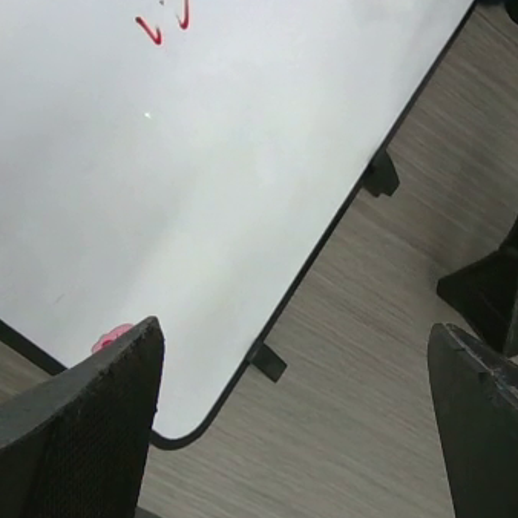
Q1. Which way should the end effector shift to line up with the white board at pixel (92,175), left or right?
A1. left

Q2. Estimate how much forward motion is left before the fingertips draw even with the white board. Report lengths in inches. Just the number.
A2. 3.4

